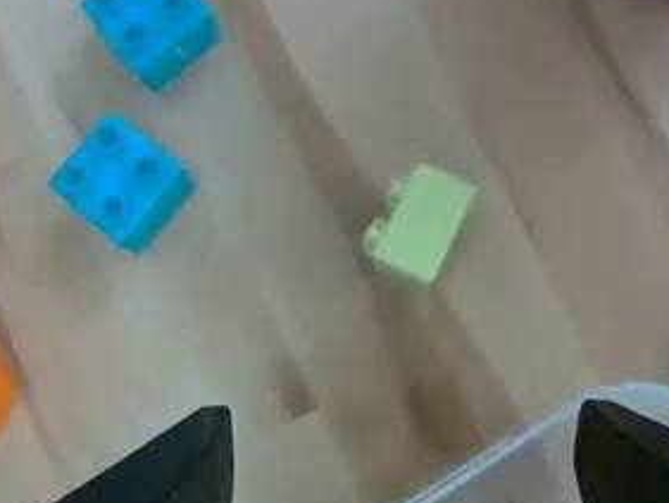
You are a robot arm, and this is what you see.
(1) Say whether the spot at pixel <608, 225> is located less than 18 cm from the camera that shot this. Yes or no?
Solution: No.
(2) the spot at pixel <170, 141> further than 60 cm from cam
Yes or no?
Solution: No.
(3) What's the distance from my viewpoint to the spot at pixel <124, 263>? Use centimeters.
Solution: 26.7 cm.
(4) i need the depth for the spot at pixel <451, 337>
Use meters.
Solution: 0.257 m.
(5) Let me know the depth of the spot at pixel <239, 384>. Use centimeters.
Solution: 25.8 cm.
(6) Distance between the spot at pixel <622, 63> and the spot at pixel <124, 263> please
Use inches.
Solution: 7.2 in.
